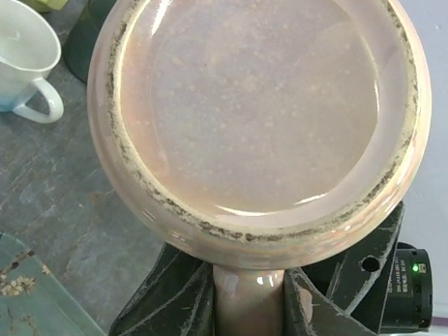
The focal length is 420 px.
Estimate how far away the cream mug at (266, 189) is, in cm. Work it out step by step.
True size ≈ 7.2 cm
Edge pixels: (116, 189), (405, 189)
Apparent size = 405 - 116 = 289 px
Distance from the camera = focal length · true size / apparent size = 420 · 7.2 / 289 = 10.5 cm
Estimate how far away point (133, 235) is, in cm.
52.6
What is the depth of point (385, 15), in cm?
10.6
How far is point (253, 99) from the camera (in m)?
0.11
